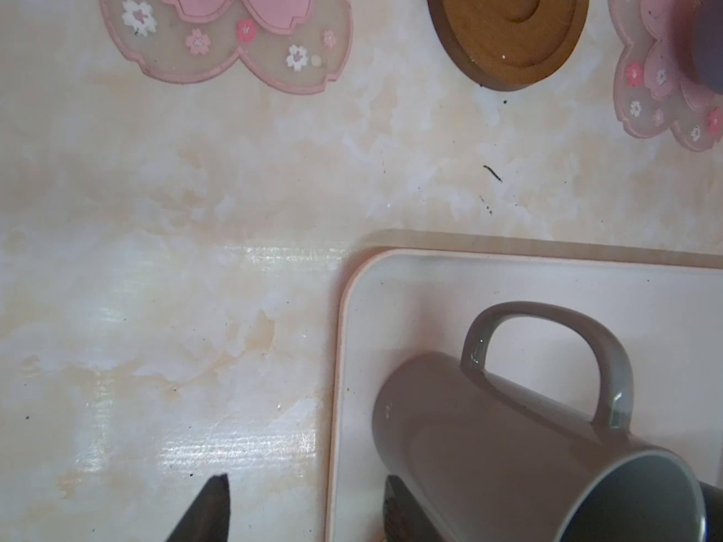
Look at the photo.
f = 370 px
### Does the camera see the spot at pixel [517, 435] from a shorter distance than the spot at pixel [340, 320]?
Yes.

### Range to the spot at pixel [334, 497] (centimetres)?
About 20.6 cm.

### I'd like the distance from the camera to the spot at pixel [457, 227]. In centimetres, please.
About 24.1 cm.

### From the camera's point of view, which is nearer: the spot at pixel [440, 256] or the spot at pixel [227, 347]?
The spot at pixel [227, 347].

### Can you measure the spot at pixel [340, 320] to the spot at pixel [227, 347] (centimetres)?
About 6.2 cm.

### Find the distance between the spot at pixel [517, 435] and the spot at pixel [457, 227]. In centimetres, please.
About 12.1 cm.

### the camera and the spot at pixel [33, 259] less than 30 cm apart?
Yes.

